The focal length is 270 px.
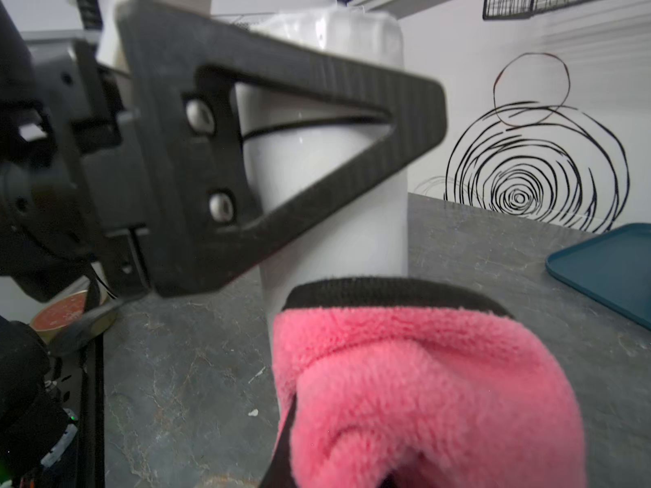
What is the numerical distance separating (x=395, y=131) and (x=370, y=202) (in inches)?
0.80

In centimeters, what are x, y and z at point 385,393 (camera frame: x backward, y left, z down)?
(-5.7, -1.3, 2.9)

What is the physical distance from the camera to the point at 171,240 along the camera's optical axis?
0.07m

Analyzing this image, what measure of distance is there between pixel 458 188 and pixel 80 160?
714mm

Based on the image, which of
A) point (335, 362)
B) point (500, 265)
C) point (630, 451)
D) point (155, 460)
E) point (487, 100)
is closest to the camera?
point (335, 362)

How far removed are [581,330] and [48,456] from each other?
57.6 centimetres

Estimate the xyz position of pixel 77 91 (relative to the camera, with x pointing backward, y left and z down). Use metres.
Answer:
(-0.067, 0.061, -0.035)

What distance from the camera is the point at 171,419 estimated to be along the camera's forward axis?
0.996 ft

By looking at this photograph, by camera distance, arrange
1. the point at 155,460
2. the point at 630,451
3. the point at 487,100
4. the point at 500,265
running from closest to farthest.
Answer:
1. the point at 630,451
2. the point at 155,460
3. the point at 500,265
4. the point at 487,100

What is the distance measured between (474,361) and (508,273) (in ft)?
1.38

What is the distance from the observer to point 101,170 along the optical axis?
0.228ft

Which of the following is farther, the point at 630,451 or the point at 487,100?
the point at 487,100

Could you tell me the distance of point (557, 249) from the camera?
0.43m

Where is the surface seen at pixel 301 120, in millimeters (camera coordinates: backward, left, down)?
(-76, 7, -32)

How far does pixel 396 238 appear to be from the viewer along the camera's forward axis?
89mm

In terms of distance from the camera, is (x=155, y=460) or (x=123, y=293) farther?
(x=155, y=460)

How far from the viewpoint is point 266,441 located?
0.27 meters

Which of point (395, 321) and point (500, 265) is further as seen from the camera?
point (500, 265)

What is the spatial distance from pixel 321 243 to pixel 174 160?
0.04 m

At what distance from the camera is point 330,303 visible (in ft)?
0.22

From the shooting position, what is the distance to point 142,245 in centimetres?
7.1

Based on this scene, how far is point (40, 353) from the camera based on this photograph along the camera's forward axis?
0.26 meters

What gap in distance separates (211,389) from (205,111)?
34.1 centimetres
